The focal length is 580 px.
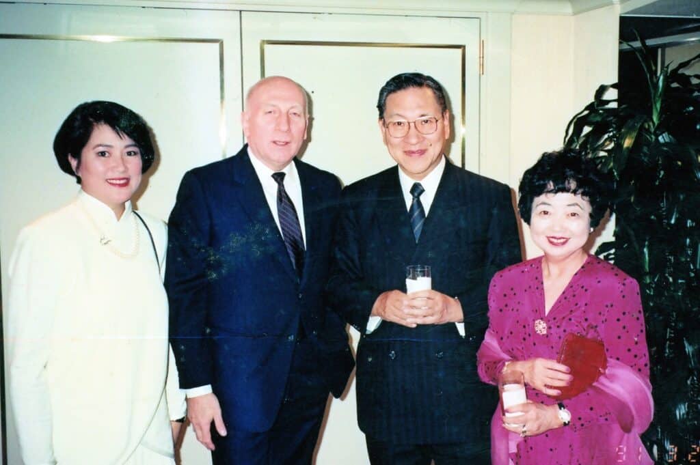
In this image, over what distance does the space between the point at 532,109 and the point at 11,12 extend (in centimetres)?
218

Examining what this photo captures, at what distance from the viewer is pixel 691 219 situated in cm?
192

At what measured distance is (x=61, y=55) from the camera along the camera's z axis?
2.24 meters

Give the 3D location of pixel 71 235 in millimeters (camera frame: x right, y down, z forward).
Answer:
(-817, 8, 1688)

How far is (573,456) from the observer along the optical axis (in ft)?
4.95

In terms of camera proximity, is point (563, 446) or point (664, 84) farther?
point (664, 84)

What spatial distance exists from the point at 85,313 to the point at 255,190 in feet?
2.02

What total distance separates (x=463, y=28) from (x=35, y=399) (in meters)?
2.16

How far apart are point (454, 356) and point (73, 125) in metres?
1.35

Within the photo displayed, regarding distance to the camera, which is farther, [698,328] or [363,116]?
[363,116]

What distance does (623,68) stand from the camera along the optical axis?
2852 mm

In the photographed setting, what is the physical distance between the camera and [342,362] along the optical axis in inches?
77.2

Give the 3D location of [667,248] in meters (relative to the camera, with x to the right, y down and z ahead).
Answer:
(1.08, 0.06, 1.96)

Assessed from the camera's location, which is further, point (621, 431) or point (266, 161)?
point (266, 161)

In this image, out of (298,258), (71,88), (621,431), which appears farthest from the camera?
(71,88)

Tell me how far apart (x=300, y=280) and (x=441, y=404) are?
572 millimetres

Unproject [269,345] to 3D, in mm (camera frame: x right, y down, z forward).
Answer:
(-251, 352, 1796)

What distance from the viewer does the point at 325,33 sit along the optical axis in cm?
243

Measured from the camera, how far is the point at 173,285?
69.1 inches

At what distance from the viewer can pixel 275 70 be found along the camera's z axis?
2.41 meters

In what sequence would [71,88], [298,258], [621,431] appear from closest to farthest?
[621,431], [298,258], [71,88]

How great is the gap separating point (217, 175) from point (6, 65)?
1.08 meters

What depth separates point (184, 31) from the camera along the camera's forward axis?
231cm
